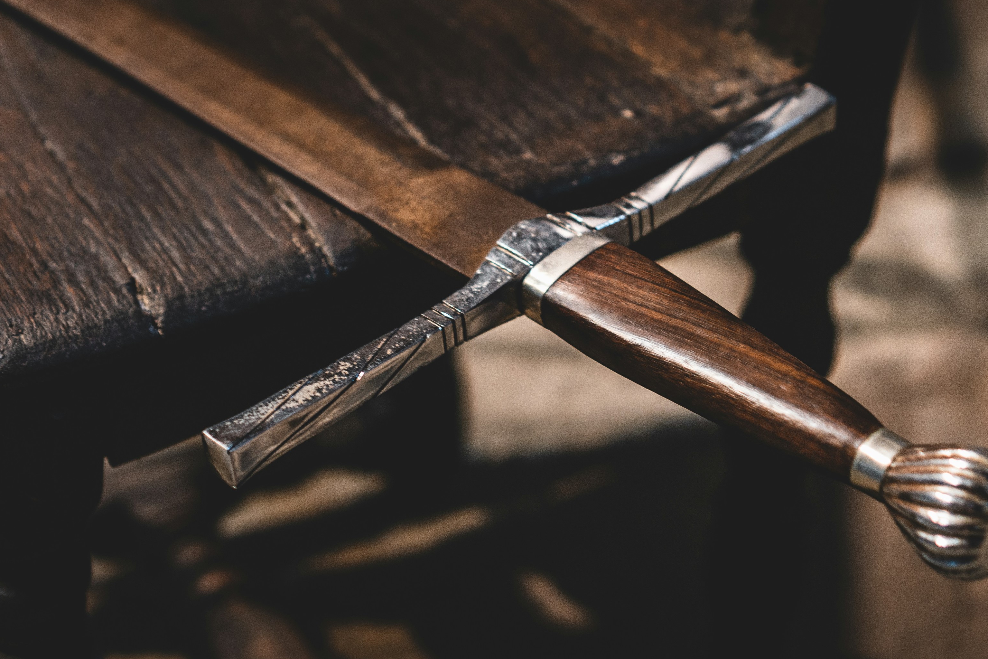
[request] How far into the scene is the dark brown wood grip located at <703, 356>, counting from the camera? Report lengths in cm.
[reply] 42.7 cm
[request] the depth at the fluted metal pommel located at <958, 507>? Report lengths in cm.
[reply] 38.4 cm
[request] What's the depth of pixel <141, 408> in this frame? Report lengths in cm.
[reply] 49.3 cm
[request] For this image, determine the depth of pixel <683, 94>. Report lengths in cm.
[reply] 61.5 cm
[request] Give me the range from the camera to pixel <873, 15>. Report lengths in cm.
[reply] 61.4 cm
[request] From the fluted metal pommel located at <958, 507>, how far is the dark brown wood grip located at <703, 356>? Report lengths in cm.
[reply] 8.5 cm
